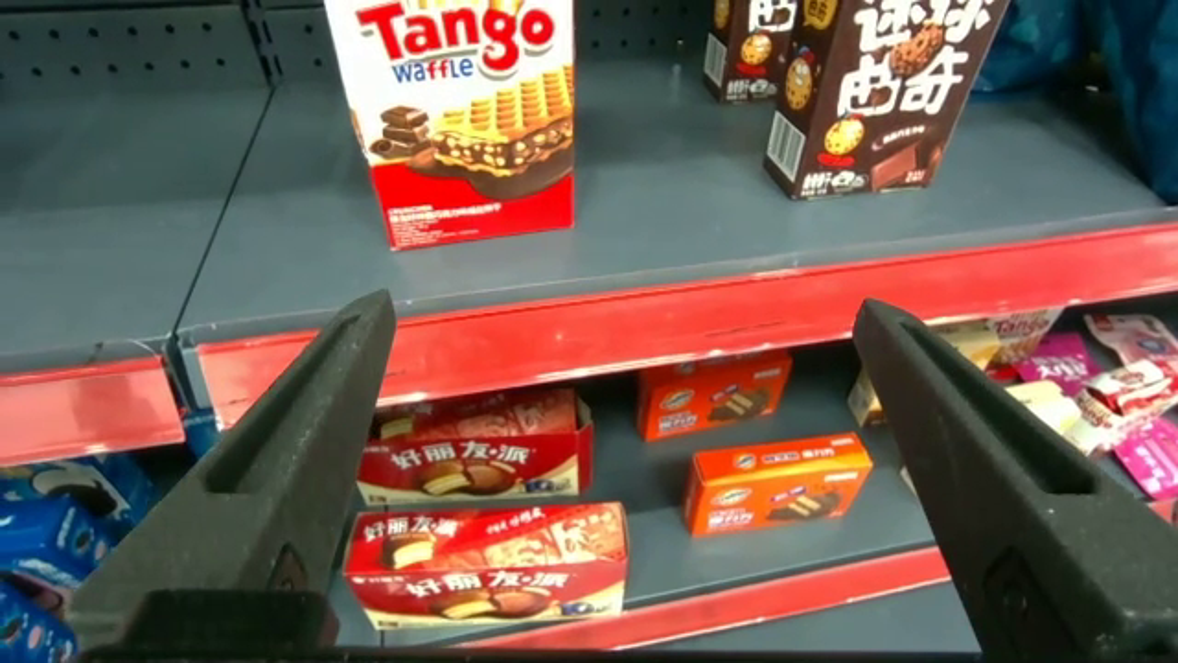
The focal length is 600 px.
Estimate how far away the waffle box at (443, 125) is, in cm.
28.8
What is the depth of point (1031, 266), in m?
0.319
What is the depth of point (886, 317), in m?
0.114
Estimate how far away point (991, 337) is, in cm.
63.7
